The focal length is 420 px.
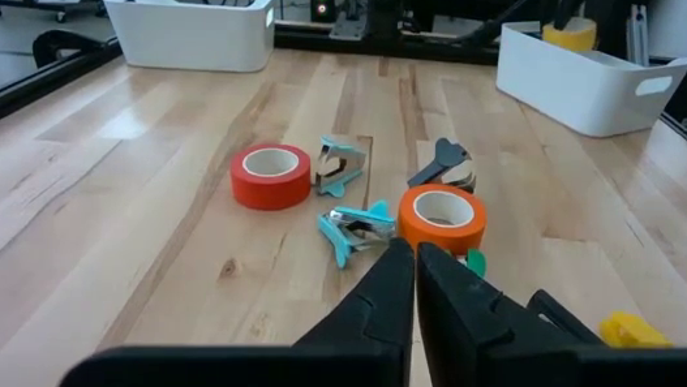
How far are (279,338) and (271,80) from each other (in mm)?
352

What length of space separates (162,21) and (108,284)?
1.173ft

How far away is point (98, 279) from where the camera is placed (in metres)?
0.223

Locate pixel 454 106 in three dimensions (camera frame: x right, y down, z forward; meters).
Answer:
(0.121, -0.096, 0.451)

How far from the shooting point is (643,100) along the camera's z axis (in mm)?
392

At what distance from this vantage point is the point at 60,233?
25.1 centimetres

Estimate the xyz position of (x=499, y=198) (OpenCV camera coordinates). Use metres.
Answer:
(0.115, 0.004, 0.301)

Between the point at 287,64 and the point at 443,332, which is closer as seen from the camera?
the point at 443,332

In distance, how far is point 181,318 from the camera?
204mm

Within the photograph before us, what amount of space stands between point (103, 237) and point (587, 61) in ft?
1.369

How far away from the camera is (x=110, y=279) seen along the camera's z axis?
8.79 inches

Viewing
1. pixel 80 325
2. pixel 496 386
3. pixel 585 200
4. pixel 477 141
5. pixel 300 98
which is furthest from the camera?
pixel 300 98

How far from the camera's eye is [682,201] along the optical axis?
307 mm

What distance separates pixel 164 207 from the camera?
0.276 meters

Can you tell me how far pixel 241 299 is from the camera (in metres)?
0.215

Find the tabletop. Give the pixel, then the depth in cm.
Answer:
(151, 207), 27.6 cm

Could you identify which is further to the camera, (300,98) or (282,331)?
(300,98)

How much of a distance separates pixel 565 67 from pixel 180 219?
0.377m
